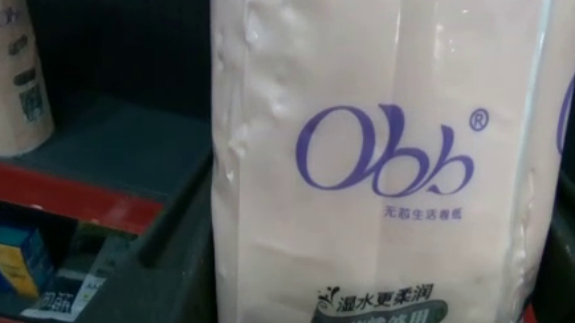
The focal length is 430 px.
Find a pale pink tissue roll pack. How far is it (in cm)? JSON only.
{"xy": [398, 24], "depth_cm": 6.7}
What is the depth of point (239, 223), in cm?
7.9
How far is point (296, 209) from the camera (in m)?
0.077
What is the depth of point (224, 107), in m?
0.077
